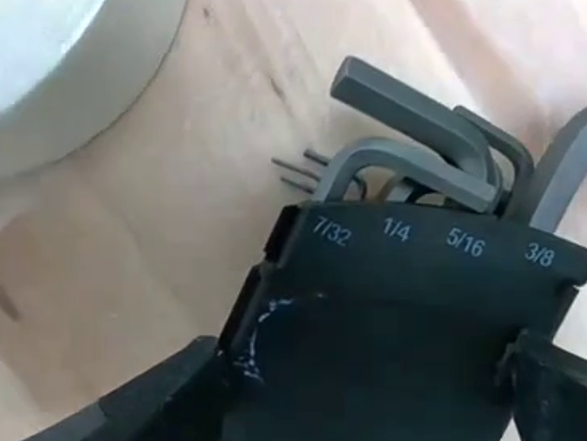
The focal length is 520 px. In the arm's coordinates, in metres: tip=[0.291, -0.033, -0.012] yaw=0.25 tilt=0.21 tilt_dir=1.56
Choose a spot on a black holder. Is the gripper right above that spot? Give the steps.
Black holder: pixel (403, 345)
Spot straight below the gripper: (373, 359)
Offset right in the picture ~ 0.004 m
Offset up in the picture ~ 0.006 m
Picture right, in the arm's axes = (cos(yaw), sin(yaw)) = (cos(0.25), sin(0.25)) = (0.969, 0.247)
Picture up, in the arm's axes = (-sin(yaw), cos(yaw)) = (-0.247, 0.969)
Move = offset right * picture right + offset up * picture up = 0.004 * (0.969, 0.247) + 0.006 * (-0.247, 0.969) = (0.002, 0.007) m
Target = tip + move = (0.291, -0.033) + (0.002, 0.007) = (0.293, -0.026) m
Length of the move = sqrt(0.002**2 + 0.007**2) = 0.007 m
Lined up (within 0.02 m)? 0.007 < 0.02, so yes
